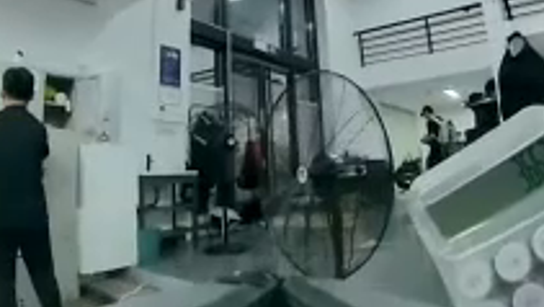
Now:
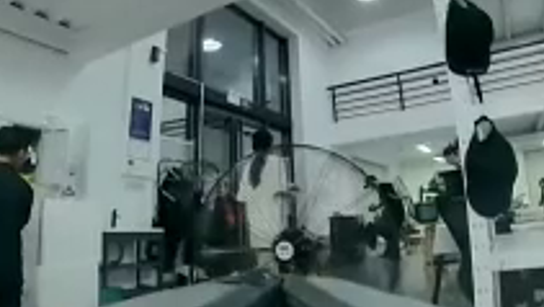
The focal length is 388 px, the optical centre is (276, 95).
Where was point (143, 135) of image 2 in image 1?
[173, 82]
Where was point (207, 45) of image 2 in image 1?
out of view
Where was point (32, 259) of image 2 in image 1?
[69, 202]
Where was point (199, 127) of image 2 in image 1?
[228, 74]
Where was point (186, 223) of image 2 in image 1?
[219, 166]
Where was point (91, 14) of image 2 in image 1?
out of view
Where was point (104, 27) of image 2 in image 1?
out of view
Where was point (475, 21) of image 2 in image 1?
out of view
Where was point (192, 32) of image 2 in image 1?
out of view
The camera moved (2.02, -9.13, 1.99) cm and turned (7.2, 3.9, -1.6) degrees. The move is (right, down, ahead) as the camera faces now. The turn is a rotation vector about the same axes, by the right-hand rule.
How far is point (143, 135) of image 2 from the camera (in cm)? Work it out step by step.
Same point in image 1: (173, 82)
Lens distortion: small
With the camera's turn undone = (173, 82) rotated by (-7.2, -3.9, 1.6) degrees = (143, 128)
Shift in y = 128 − 135 = -7 px, too small to triangulate
Estimated depth ≈ 397.6 cm
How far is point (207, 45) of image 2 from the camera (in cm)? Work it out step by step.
Same point in image 1: out of view, so can't triangulate
Estimated depth ≈ 579.1 cm
